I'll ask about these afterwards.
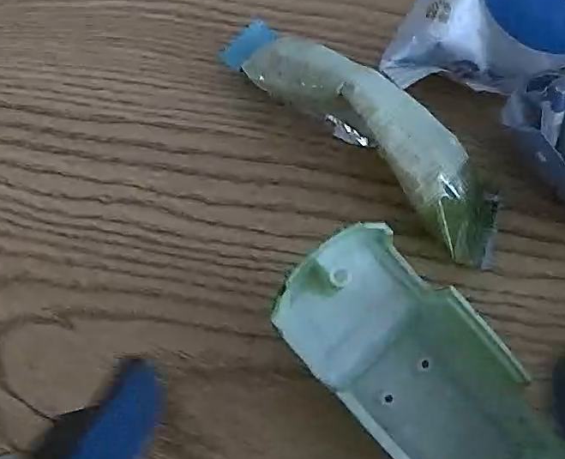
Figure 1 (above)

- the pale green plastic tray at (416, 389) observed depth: 12 centimeters.
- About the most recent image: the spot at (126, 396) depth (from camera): 10 centimeters.
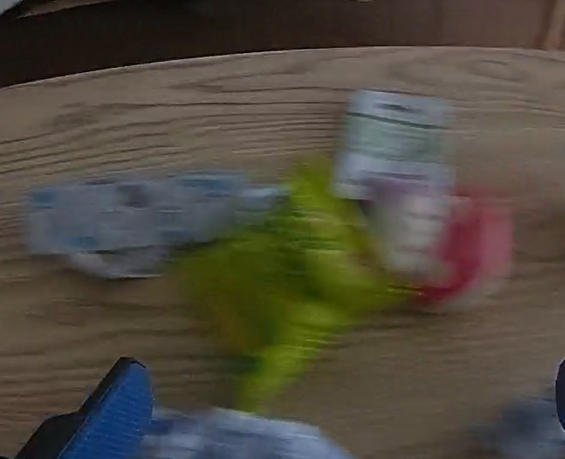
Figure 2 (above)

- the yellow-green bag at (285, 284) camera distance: 19 centimeters.
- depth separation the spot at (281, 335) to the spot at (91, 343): 4 centimeters.
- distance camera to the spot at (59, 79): 36 centimeters.
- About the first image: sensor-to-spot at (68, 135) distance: 16 centimeters.
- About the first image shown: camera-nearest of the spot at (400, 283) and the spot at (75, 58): The spot at (400, 283).
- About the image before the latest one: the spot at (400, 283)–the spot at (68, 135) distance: 12 centimeters.
